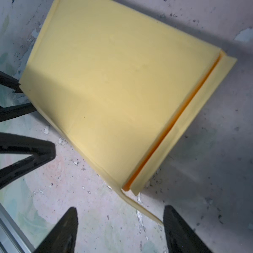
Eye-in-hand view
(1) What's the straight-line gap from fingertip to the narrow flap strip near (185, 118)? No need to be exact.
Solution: About 0.07 m
